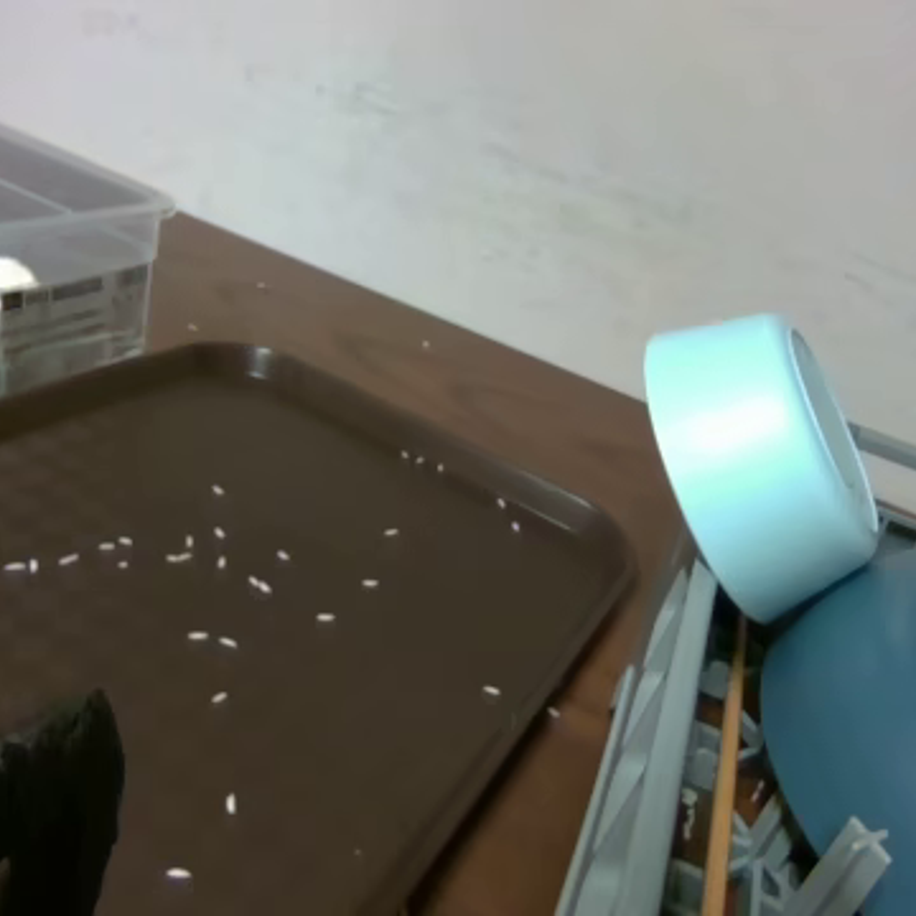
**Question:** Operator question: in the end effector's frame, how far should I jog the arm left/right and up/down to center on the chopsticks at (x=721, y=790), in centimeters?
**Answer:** right: 6.0, down: 16.1

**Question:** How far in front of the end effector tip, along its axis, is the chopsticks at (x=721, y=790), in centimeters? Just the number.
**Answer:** 14.7

